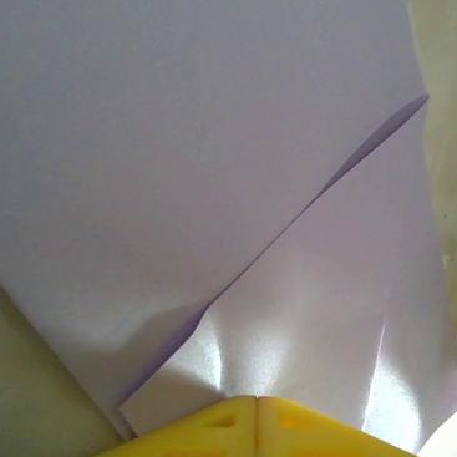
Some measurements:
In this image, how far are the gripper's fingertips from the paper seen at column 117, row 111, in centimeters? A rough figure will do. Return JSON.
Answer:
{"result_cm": 6}
